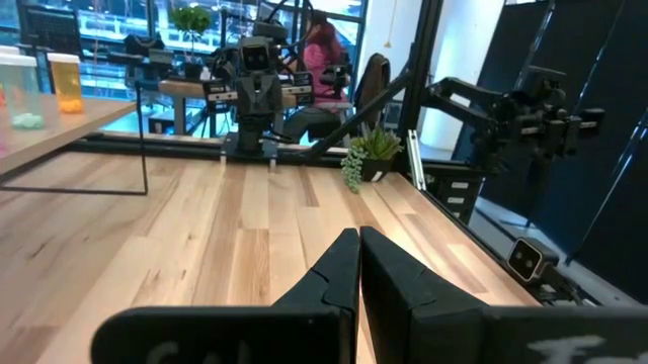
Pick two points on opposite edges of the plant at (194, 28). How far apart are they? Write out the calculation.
Real size ~ 17.8 cm
Opposite edges: (184, 33), (210, 21)
Size in pixels = sqrt((210 - 184)**2 + (33 - 21)**2) = 29 px
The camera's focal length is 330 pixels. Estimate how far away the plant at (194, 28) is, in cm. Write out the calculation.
Distance = focal length * real size / size in pixels = 330 * 17.8 / 29 = 202.6 cm
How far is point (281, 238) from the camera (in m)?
0.465
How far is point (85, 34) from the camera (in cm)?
330.6
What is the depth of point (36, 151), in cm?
27.7
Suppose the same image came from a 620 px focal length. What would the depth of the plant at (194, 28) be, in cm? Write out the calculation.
Distance = focal length * real size / size in pixels = 620 * 17.8 / 29 = 380.6 cm
